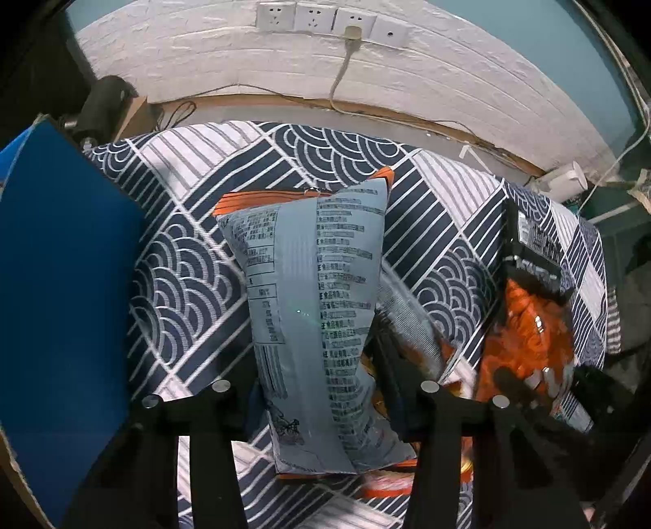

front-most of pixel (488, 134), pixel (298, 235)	pixel (298, 235)
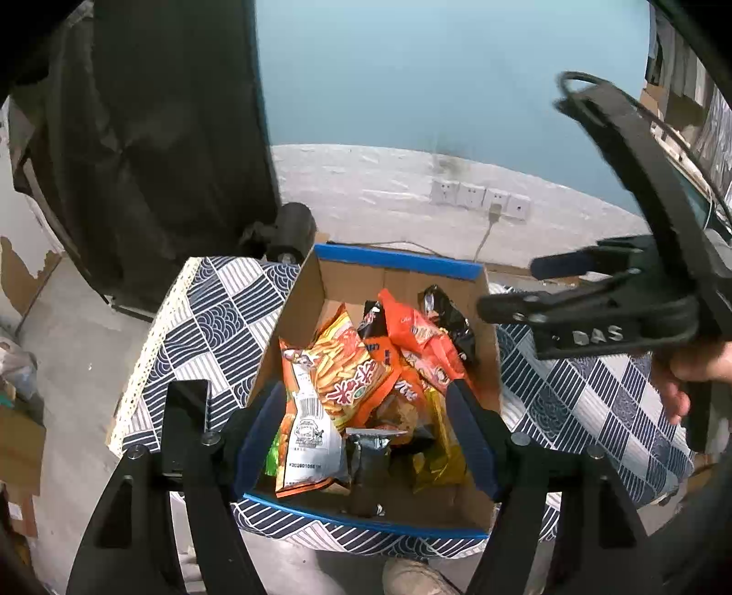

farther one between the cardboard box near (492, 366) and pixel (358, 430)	the cardboard box near (492, 366)
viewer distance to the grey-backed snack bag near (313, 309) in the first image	8 cm
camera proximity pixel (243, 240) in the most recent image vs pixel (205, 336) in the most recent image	pixel (205, 336) in the most recent image
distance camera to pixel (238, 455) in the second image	7 cm
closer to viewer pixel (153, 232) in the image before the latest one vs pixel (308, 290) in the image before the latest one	pixel (308, 290) in the image before the latest one
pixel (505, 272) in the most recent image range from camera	98 cm
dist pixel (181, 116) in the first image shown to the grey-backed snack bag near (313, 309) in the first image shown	78 cm
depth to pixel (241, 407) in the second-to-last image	7 cm
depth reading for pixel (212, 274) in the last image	46 cm
